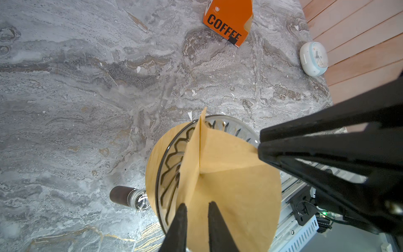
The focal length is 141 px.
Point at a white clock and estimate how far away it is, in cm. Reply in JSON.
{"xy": [314, 59], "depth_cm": 44.3}
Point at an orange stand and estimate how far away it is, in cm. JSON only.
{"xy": [227, 19], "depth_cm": 32.1}
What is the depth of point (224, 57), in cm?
35.7
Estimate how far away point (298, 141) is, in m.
0.087
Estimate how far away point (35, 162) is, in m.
0.208
